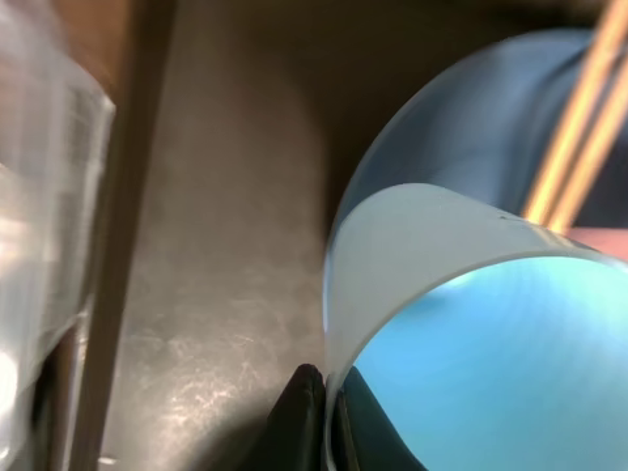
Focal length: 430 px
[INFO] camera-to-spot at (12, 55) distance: 0.17 metres
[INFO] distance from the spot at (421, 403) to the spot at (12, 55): 0.20 metres
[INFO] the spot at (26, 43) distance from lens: 0.17 metres
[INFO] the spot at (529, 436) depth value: 0.11 metres
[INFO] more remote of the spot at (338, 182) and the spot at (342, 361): the spot at (338, 182)
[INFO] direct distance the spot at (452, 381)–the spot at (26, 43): 0.21 metres
